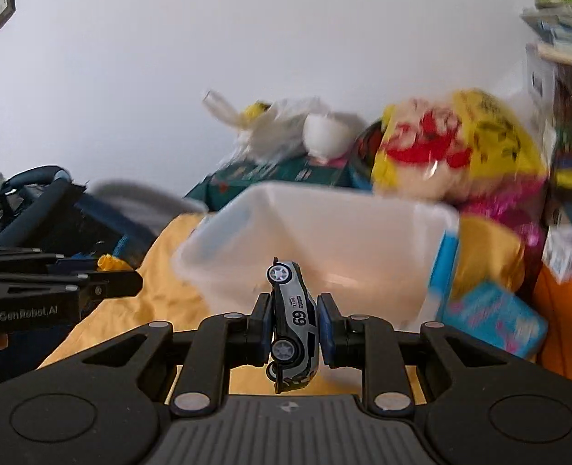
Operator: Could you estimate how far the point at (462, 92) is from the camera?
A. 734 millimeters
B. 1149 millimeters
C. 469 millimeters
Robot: C
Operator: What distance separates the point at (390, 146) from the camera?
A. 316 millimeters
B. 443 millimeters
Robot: B
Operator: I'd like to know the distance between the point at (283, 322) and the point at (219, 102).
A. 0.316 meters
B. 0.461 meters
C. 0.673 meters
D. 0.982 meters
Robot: B
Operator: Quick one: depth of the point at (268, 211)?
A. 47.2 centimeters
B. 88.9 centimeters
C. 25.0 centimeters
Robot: A
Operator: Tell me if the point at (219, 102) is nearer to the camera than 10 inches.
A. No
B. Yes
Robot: A
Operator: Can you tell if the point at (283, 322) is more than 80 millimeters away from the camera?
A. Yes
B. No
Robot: A
